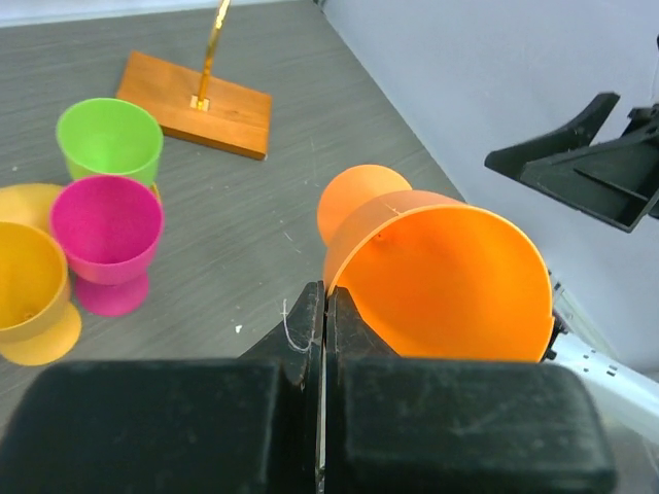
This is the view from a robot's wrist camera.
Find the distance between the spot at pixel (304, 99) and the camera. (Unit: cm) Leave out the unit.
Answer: 71.3
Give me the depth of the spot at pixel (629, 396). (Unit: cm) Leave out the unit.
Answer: 44.7
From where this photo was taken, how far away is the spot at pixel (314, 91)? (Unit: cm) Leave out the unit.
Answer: 73.3
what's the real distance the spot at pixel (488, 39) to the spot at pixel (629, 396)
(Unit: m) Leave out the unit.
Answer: 0.585
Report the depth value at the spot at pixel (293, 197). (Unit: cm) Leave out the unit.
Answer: 61.6
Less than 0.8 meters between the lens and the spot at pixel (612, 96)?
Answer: yes
